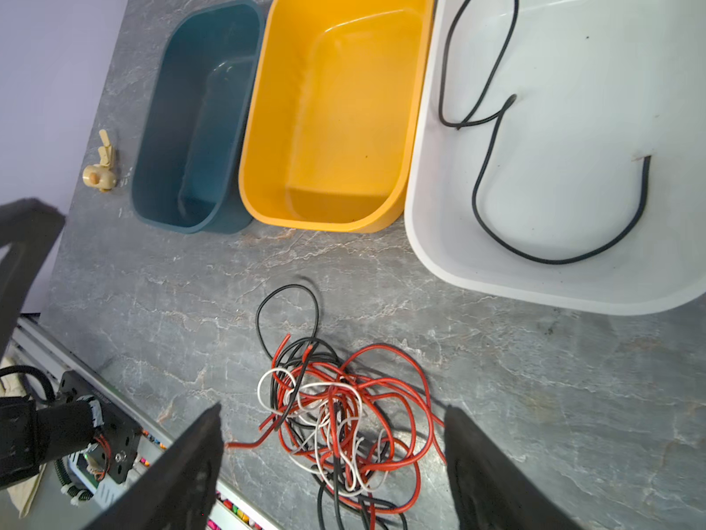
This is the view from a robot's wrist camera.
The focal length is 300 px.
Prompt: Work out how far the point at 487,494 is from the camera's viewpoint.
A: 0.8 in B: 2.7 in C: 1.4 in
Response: B

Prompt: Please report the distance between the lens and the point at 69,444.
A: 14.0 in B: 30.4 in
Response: A

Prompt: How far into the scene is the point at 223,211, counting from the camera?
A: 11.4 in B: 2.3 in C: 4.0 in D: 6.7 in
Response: A

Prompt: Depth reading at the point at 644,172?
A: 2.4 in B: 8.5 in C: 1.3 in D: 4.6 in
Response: B

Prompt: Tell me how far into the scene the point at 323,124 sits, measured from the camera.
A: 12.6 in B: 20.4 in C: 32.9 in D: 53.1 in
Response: A

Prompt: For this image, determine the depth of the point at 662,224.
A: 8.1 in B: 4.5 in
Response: A

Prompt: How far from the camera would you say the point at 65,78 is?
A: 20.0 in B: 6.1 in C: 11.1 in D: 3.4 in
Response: A

